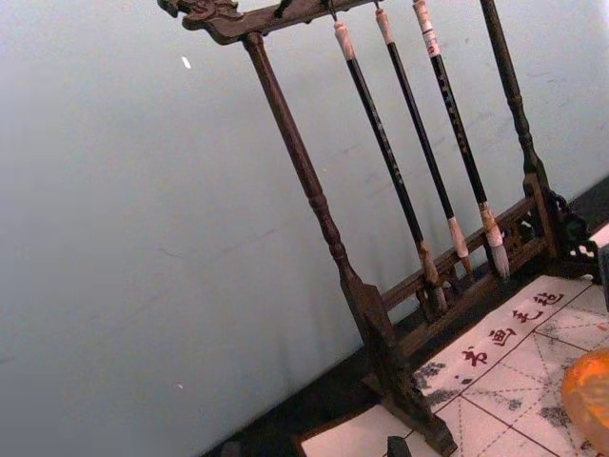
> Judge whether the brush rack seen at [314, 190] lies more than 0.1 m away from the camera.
yes
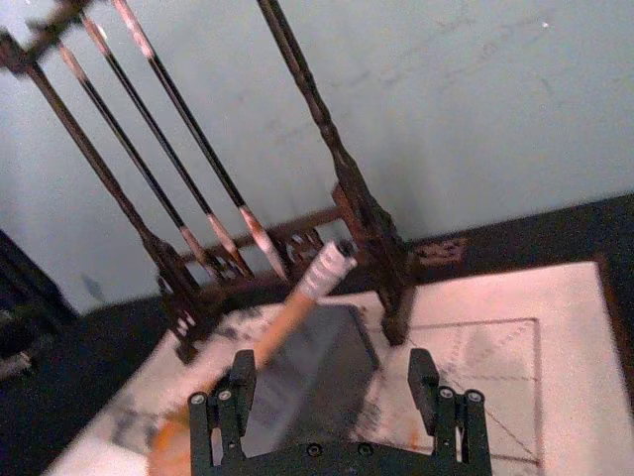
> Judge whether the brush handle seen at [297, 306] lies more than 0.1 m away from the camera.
yes
